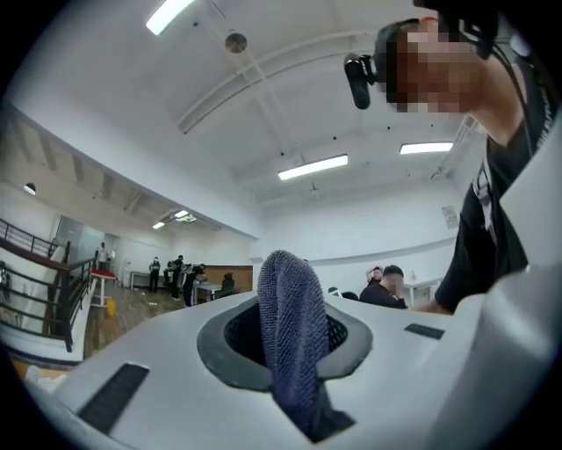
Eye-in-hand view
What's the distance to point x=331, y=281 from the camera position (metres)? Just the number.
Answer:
2.886
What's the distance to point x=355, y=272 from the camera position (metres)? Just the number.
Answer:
2.753
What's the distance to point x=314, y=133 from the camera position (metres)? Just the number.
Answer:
2.102
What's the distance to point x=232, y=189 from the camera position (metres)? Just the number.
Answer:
2.884
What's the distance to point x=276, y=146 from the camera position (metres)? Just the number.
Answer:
2.401
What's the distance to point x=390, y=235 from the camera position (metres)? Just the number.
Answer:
2.576
